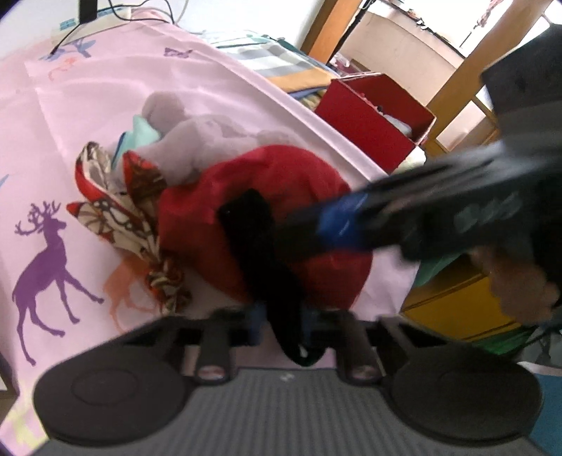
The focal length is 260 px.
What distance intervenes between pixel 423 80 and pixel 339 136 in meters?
2.071

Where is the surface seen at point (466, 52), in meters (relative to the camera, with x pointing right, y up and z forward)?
(1.397, 1.414, 1.313)

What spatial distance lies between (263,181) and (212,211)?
0.037m

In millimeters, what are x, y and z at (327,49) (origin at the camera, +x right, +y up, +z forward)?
(223, 1045, 1213)

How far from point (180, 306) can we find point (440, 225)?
146mm

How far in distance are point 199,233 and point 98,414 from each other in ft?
0.372

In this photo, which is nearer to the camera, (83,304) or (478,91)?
(83,304)

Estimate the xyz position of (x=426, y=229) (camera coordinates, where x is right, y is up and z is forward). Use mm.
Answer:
(43, 1, 74)

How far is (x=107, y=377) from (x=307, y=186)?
0.473 feet

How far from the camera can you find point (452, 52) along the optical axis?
1.383 meters

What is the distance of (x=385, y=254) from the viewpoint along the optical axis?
0.245m

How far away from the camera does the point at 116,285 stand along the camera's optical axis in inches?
5.75

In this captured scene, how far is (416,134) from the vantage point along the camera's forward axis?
1.871 ft

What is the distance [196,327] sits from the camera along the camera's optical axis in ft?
0.278

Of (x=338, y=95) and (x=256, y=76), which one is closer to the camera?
(x=256, y=76)

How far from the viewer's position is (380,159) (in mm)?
435

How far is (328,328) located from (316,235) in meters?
0.038

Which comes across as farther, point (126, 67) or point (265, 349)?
point (126, 67)

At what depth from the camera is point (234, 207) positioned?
0.143 m

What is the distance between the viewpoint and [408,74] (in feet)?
5.638

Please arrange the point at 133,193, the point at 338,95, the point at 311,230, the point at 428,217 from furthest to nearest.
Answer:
the point at 338,95, the point at 133,193, the point at 311,230, the point at 428,217

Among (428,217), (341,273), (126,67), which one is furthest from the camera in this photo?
(126,67)

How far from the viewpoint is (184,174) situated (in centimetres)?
14.4
